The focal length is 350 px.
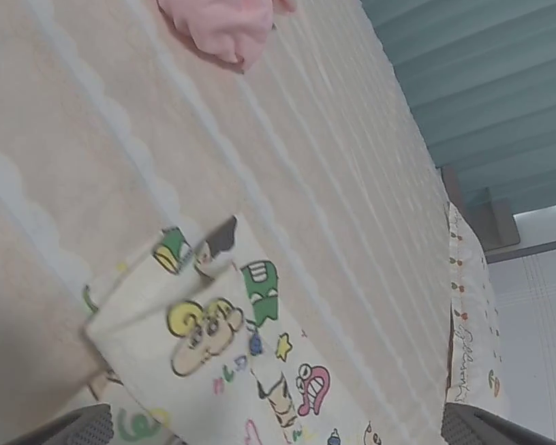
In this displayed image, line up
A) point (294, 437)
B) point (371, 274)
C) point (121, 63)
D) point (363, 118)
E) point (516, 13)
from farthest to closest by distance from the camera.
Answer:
point (516, 13) > point (363, 118) > point (371, 274) > point (294, 437) > point (121, 63)

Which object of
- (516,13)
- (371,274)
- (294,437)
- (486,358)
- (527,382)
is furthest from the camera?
(516,13)

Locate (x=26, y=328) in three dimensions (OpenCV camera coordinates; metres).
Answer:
(-0.109, 0.045, 0.128)

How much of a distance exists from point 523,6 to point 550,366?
1.30 metres

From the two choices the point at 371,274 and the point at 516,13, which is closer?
the point at 371,274

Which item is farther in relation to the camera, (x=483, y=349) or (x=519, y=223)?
(x=519, y=223)

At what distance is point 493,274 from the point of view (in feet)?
4.34

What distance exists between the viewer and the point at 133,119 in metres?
0.21

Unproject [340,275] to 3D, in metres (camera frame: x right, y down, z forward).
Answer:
(0.067, 0.057, 0.375)

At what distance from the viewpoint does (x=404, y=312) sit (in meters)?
0.54

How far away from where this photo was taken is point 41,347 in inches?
5.16

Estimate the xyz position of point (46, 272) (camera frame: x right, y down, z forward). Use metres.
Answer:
(-0.106, 0.022, 0.142)

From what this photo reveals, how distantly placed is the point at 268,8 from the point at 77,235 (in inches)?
9.22

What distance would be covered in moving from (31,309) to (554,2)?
1.69m

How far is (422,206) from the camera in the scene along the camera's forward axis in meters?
0.86

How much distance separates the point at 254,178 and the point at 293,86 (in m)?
0.17

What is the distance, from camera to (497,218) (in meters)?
1.50

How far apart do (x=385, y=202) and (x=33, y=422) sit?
1.860 feet

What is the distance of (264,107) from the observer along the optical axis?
337 millimetres

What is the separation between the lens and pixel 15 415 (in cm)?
11.1

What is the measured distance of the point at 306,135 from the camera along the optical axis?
39.8 centimetres

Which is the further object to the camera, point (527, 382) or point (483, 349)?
point (527, 382)
